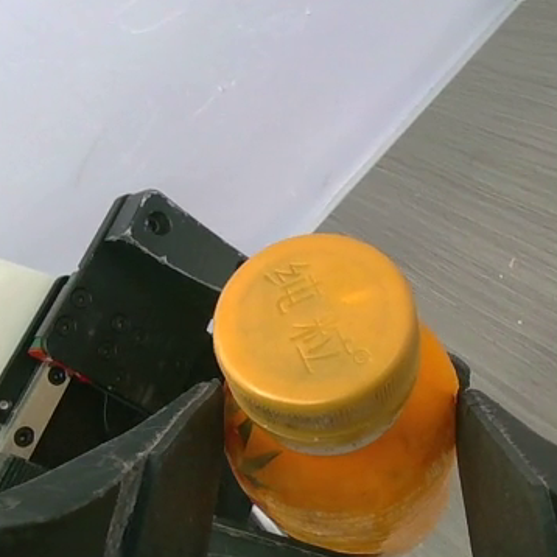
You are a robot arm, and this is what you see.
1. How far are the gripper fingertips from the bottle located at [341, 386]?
Roughly 47 mm
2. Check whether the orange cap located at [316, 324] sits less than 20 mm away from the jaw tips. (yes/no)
No
